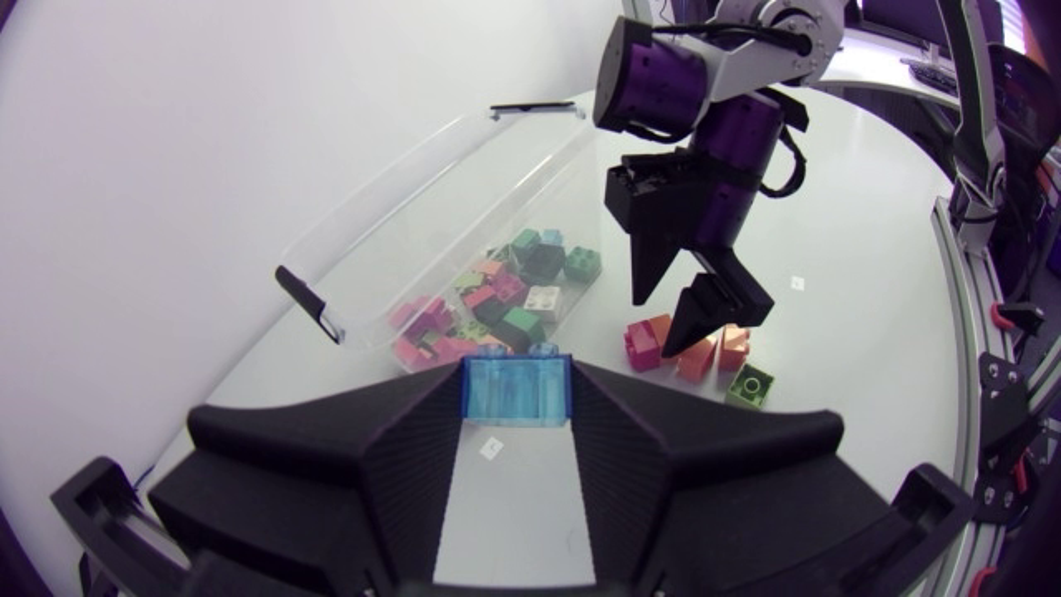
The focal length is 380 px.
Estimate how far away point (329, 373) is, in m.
0.419
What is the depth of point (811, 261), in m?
0.320
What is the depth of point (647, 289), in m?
0.307
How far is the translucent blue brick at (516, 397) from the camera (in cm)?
11.1
